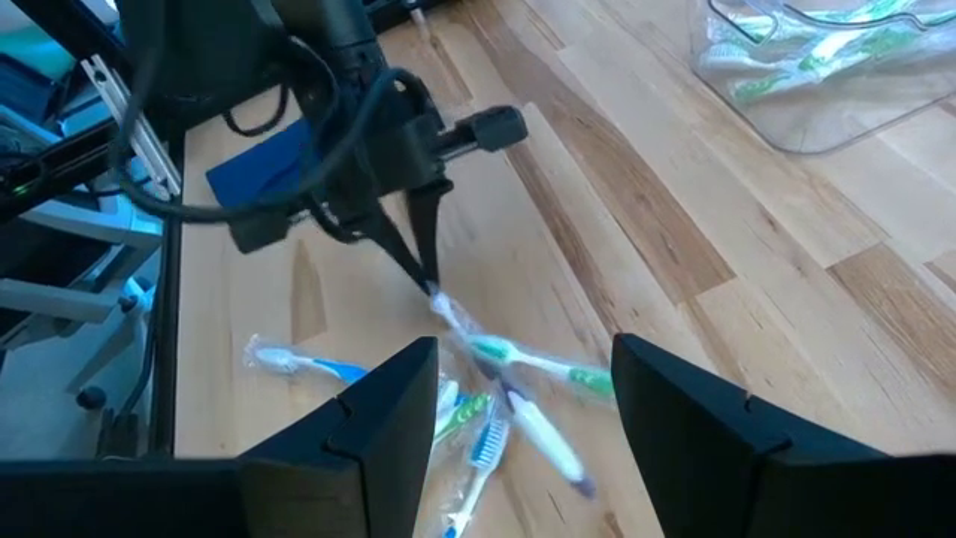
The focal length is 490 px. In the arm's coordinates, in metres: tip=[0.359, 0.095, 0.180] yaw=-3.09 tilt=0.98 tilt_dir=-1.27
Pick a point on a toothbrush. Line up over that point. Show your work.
Toothbrush: pixel (522, 359)
Where the gripper would land: (624, 483)
Error right in the picture ~ -0.052 m
Error up in the picture ~ 0.075 m
Picture right, in the arm's axes = (cos(yaw), sin(yaw)) = (cos(-3.09), sin(-3.09)) = (-0.999, -0.052)
Picture up, in the arm's axes = (-sin(yaw), cos(yaw)) = (0.052, -0.999)
Move = error right * picture right + error up * picture up = -0.052 * (-0.999, -0.052) + 0.075 * (0.052, -0.999) = (0.056, -0.072) m
Target = tip + move = (0.359, 0.095) + (0.056, -0.072) = (0.415, 0.023) m
Distance to move = sqrt(0.056**2 + (-0.072)**2) = 0.091 m
Lined up to begin with (within 0.02 m)? 0.091 >= 0.02, so no
